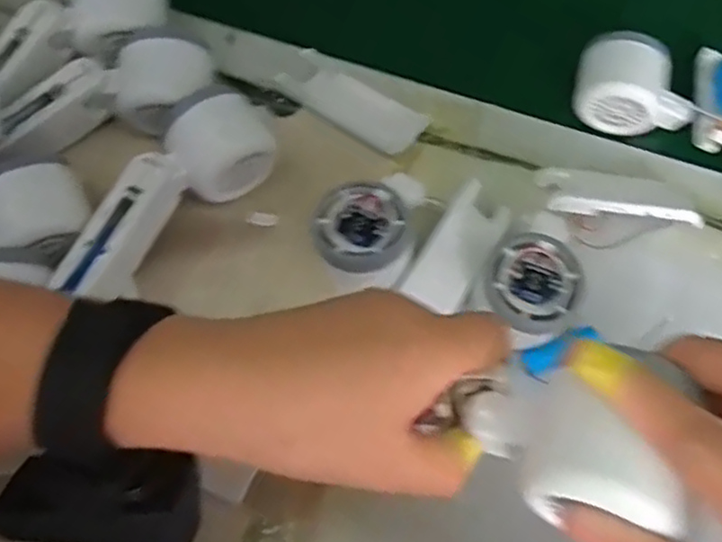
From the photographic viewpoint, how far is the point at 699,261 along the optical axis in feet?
1.559

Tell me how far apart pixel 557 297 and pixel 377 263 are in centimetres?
10.4

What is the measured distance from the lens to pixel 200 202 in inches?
17.98

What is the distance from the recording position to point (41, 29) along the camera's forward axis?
1.474 feet

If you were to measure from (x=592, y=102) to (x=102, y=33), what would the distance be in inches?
13.06

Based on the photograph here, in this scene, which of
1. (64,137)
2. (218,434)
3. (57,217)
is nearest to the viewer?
(218,434)

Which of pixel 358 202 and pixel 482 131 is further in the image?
pixel 482 131

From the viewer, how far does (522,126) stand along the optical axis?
0.484m

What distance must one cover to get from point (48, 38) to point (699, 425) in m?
0.431

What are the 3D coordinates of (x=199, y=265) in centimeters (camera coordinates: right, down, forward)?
(-9.8, -0.6, 44.6)

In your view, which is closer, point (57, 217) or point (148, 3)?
point (57, 217)

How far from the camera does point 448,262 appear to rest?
438mm

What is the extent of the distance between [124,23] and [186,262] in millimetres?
162

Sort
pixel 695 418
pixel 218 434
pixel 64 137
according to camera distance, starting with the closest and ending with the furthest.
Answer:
1. pixel 695 418
2. pixel 218 434
3. pixel 64 137

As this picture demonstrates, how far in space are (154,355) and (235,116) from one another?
20.9cm

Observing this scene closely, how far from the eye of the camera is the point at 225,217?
460mm

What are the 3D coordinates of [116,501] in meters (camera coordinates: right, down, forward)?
(-0.086, 0.080, 0.273)

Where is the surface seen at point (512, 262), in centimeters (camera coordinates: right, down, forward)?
(8.9, -0.6, 41.0)

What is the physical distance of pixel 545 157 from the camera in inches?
18.96

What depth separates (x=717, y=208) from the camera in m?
0.475

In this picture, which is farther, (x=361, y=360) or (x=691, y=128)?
(x=691, y=128)

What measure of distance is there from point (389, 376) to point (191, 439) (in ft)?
0.228

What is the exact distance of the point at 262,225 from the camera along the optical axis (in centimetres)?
46.2
